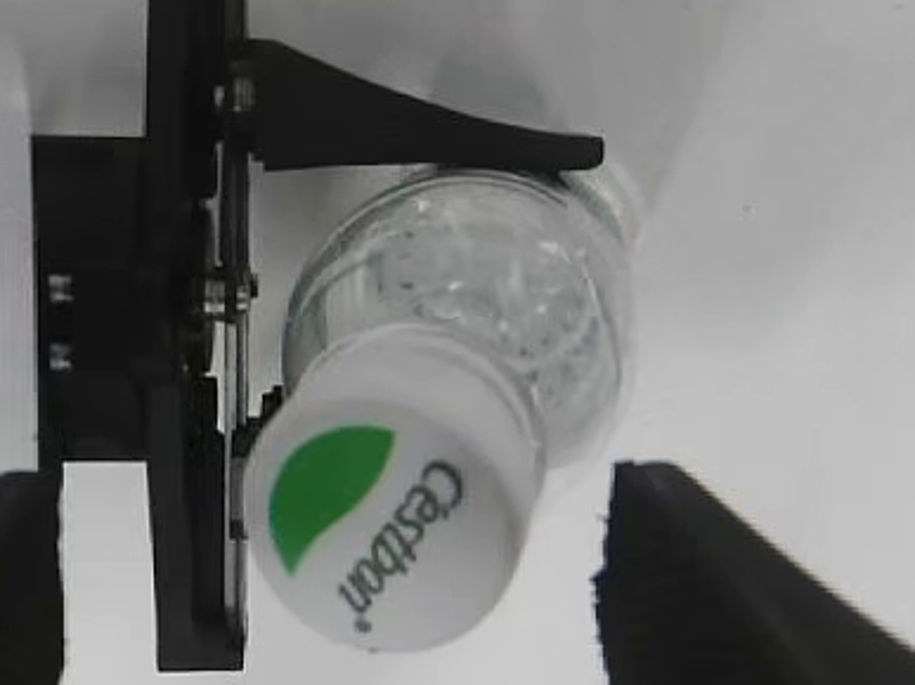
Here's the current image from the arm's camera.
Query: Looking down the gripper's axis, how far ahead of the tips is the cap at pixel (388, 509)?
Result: 6 mm.
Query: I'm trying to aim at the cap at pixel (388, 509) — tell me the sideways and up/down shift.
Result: 6 mm right and 1 mm up.
